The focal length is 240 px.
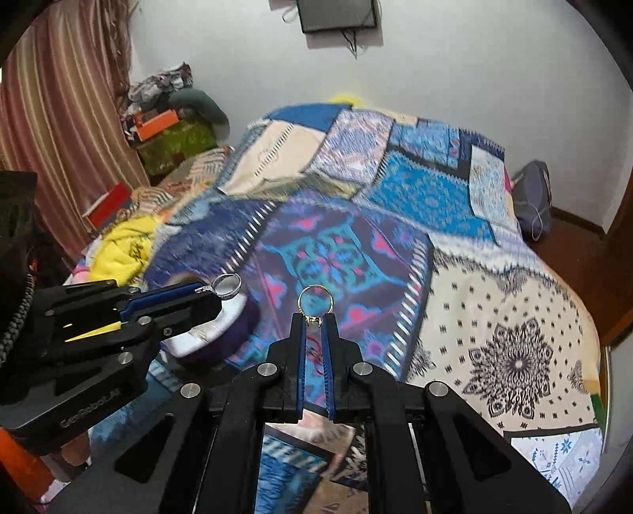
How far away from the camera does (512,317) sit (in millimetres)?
178

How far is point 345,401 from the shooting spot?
68 mm

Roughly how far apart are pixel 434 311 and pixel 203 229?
307mm

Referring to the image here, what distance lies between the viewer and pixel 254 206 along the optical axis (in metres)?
0.334

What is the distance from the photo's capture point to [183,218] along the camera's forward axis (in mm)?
427

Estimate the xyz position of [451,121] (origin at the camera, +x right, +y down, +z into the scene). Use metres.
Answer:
(0.789, -0.776, 1.016)

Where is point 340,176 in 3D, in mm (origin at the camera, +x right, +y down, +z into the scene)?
(70, -184, 507)

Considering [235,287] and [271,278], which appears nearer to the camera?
[235,287]

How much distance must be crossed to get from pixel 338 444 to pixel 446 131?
2.421 feet

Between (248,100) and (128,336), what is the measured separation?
5.616ft

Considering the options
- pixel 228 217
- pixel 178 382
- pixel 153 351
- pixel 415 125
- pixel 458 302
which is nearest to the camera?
pixel 153 351

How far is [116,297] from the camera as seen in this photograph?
0.113 metres

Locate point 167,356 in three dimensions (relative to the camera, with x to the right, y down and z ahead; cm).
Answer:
(-14.3, 9.7, 20.6)

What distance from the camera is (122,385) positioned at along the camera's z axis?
67 mm

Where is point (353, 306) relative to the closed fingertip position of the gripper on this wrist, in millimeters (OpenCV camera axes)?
(42, 6, 98)

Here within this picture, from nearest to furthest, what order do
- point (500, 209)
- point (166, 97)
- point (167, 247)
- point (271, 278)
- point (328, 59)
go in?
point (271, 278) → point (167, 247) → point (500, 209) → point (328, 59) → point (166, 97)

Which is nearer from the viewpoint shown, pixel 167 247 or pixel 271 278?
pixel 271 278

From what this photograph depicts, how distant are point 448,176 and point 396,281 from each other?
1.426ft

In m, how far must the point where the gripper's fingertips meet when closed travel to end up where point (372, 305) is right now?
0.113

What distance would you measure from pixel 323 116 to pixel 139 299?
2.311 feet

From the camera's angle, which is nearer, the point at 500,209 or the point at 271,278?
the point at 271,278

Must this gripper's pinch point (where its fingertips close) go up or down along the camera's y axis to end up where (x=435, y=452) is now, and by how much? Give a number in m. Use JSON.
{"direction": "down", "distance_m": 0.017}

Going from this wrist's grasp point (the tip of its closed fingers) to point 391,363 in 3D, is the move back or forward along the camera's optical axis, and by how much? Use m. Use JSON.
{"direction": "forward", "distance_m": 0.067}

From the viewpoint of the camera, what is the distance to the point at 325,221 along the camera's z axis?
291 mm

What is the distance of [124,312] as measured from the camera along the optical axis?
0.108 m

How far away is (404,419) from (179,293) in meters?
0.134

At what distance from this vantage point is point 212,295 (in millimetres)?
132
